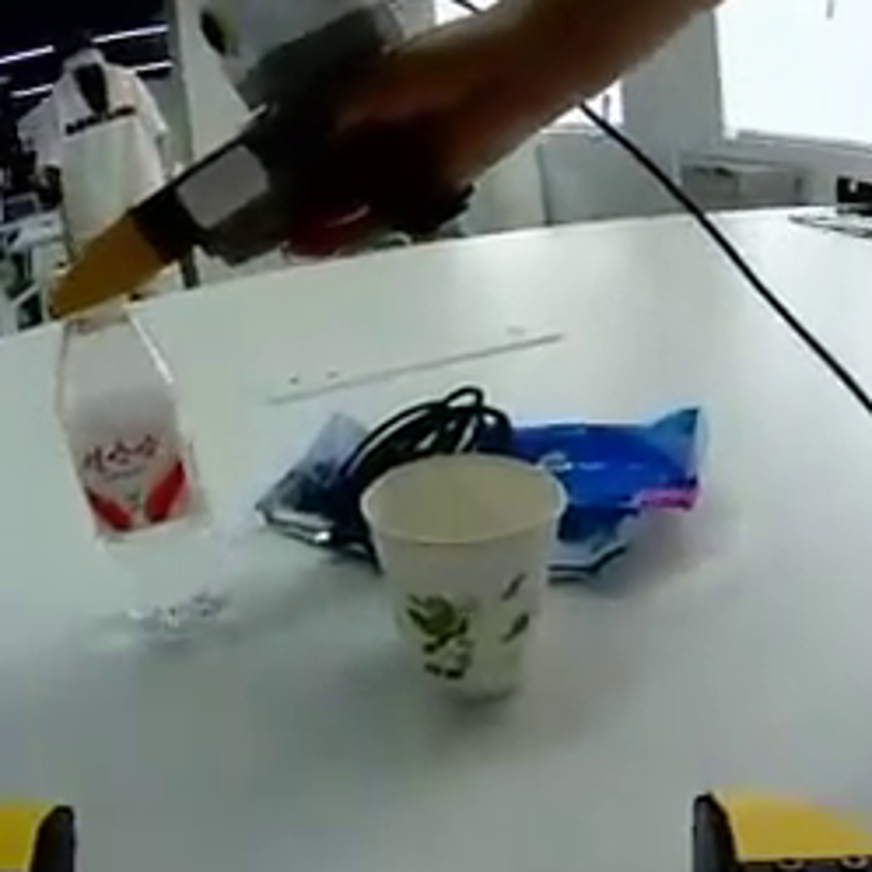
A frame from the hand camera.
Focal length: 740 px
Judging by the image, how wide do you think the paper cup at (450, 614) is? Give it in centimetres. That'd be about 6.2 cm.
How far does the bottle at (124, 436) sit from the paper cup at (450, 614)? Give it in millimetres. Roughly 146 mm in a straight line.
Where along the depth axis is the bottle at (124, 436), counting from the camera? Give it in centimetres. Approximately 28.6 cm.
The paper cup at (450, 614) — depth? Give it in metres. It's about 0.261 m away.
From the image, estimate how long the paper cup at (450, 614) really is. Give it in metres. It's 0.087 m long.
